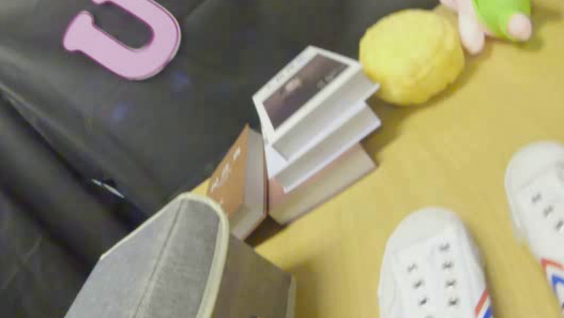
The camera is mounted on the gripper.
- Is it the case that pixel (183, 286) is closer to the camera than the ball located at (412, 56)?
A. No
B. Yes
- B
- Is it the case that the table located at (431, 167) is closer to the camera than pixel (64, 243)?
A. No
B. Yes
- B
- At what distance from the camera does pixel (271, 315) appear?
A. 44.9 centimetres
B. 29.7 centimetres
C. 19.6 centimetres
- B
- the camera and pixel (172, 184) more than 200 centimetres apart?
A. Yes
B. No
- B
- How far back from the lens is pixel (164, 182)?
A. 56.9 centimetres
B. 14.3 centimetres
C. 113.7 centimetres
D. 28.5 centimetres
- C
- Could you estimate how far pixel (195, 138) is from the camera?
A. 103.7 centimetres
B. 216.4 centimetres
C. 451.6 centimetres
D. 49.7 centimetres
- A
